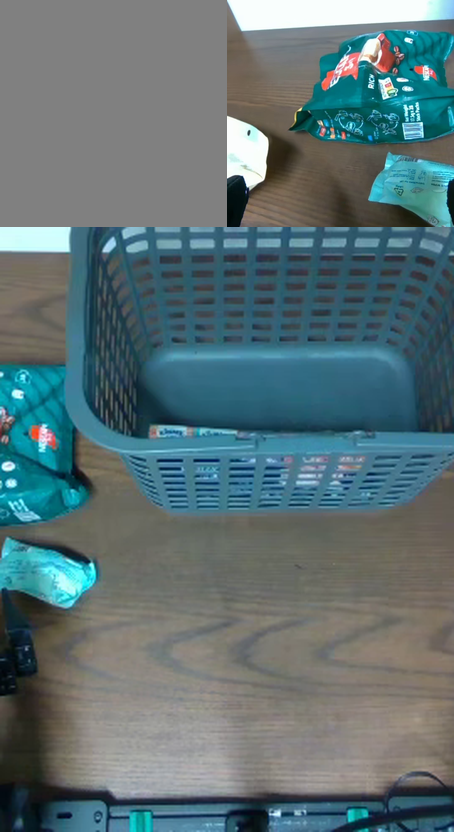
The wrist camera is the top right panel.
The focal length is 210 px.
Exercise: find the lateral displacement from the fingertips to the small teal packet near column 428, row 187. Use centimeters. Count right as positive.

7.4

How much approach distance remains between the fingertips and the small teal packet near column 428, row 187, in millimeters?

67

